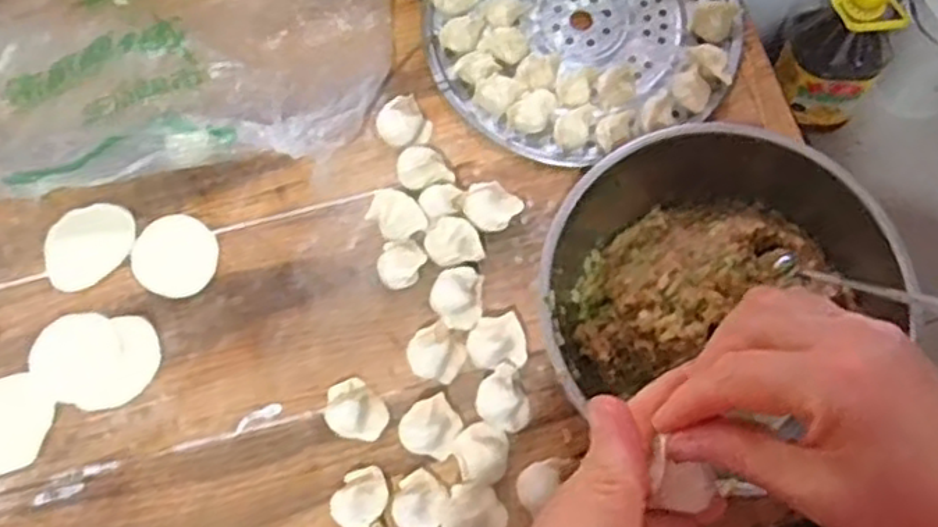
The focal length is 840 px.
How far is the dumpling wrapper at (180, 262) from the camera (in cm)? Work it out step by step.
Edge pixels: (129, 256), (219, 256)
Physical size ≈ 6.8 cm
Size in the image = 219 - 129 = 90 px
Distance from the camera = focal length · physical size / size in the image = 840 · 6.8 / 90 = 63.5 cm
